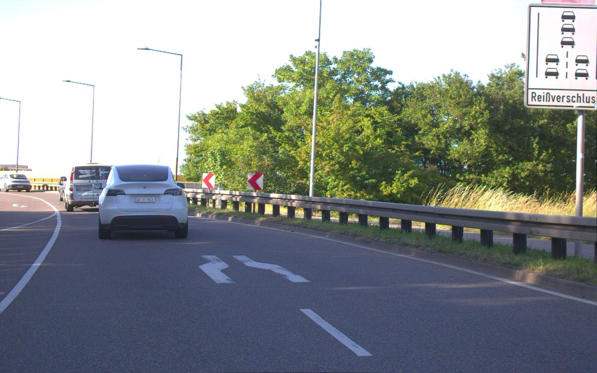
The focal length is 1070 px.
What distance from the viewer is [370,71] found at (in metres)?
61.2

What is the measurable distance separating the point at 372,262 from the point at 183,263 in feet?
10.5

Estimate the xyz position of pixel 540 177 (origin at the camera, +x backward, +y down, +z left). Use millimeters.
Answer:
(-56995, -275, -13044)

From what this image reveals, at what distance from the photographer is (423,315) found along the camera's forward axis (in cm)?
1109

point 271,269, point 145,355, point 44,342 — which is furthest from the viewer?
point 271,269

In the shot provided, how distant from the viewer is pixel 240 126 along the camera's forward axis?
49832 millimetres

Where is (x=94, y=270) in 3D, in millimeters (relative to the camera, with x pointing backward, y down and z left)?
(-16136, 1319, 3058)

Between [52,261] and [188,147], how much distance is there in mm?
45126

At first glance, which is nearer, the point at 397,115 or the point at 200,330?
the point at 200,330

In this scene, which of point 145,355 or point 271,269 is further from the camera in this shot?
point 271,269

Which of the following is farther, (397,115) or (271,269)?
(397,115)

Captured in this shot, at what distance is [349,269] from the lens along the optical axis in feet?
53.5

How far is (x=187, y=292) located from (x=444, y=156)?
4474 centimetres

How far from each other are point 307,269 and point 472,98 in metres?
43.1

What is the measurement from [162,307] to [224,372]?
3.86 m

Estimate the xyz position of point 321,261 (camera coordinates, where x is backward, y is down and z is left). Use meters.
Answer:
(-18.04, 1.33, -0.43)

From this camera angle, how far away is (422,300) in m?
12.4

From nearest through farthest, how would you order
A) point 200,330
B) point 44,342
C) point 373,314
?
point 44,342, point 200,330, point 373,314

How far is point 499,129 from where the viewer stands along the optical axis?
57.2 metres

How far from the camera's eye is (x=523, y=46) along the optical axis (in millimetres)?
16514

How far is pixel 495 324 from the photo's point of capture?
10.5 m

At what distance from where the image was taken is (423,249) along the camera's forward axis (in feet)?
62.0

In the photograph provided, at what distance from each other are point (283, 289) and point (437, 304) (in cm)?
233
